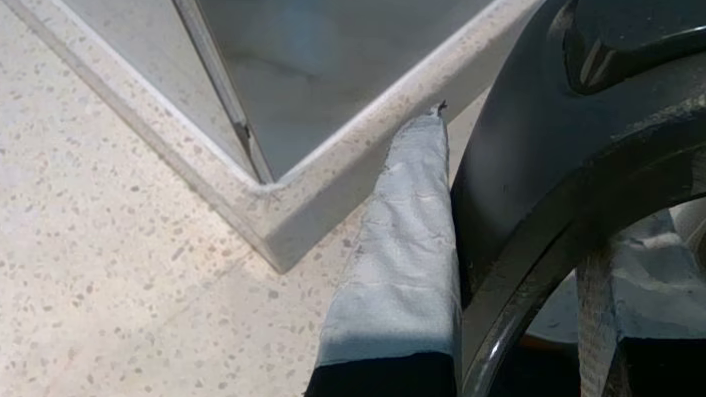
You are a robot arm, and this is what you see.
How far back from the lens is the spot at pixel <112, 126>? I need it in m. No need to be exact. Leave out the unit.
0.36
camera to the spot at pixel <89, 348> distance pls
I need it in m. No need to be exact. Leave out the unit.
0.31
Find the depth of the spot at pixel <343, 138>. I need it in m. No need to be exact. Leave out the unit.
0.29
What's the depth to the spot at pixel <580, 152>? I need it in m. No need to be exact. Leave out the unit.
0.08
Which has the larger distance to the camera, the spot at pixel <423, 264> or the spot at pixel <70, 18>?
spot at pixel <70, 18>
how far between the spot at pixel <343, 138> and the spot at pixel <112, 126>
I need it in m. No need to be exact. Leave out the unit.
0.14
